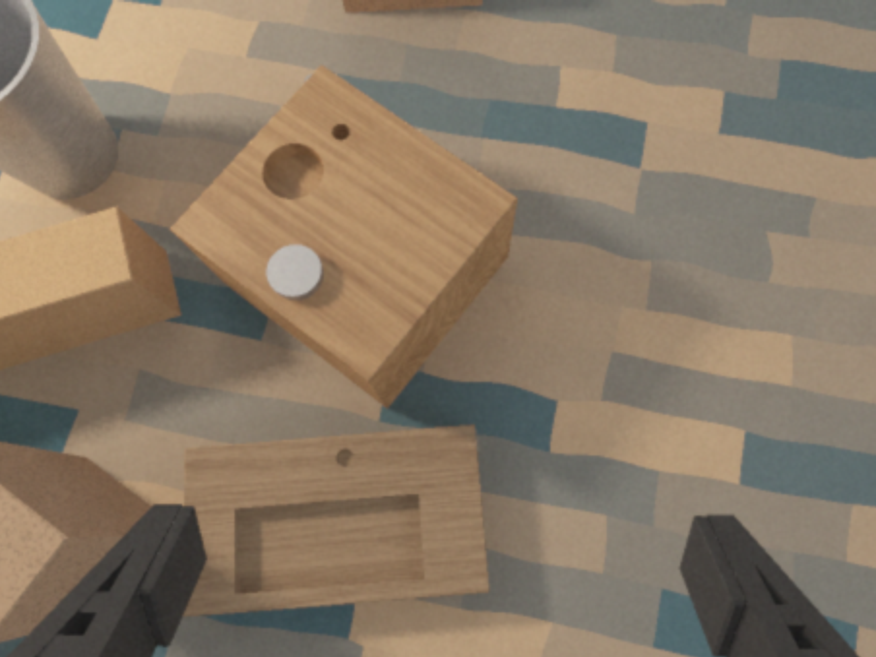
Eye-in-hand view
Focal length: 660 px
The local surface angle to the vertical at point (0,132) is 7°.
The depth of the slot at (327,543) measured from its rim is 0.4 inches.
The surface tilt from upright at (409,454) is 90°.
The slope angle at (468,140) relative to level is 0°.
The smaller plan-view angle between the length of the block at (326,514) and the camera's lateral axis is 4°.
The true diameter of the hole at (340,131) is 0.4 inches.
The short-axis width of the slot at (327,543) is 1.6 inches.
